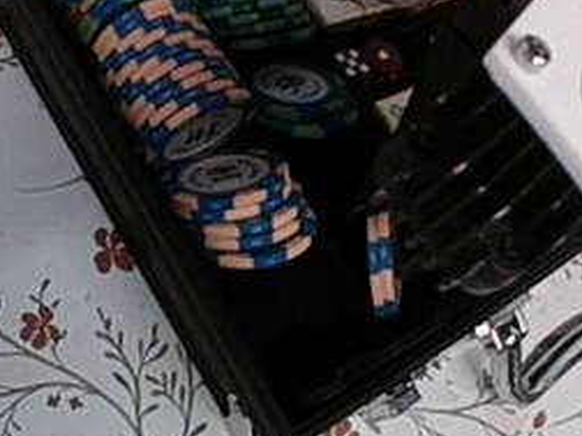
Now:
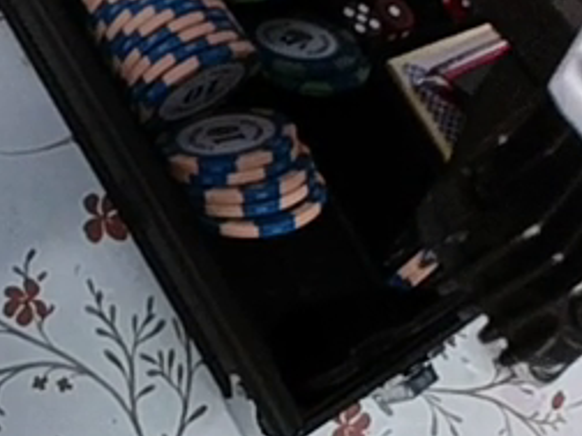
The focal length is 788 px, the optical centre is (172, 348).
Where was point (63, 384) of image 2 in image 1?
[74, 402]
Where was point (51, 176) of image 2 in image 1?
[64, 211]
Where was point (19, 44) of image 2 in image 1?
[34, 90]
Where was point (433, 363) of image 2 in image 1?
[416, 383]
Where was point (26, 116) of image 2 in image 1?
[41, 156]
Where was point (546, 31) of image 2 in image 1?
moved
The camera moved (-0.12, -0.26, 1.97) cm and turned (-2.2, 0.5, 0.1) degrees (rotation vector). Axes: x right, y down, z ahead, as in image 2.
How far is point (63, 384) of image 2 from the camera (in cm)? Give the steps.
Match in image 1: (74, 402)
Lens distortion: small
Corrected for the turn = (74, 402) rotated by (2.2, -0.5, -0.1) degrees = (67, 372)
Shift in y = 372 - 384 = -12 px
Pixels from centre = 372 - 348 = 24 px
Depth = (focal length · move down - pixels from centre · move ahead) / shift = (788 · (-0.26) - 24 · 1.97) / (-12) = (-204.88 - 47.28) / (-12) = -252.16 / (-12) = 21.0 cm
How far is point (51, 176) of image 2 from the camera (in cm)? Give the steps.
Match in image 1: (64, 211)
Lens distortion: small
Corrected for the turn = (64, 211) rotated by (2.2, -0.5, -0.1) degrees = (56, 180)
Shift in x = 56 - 51 = 5 px, too small to triangulate
Depth ≈ 22.4 cm
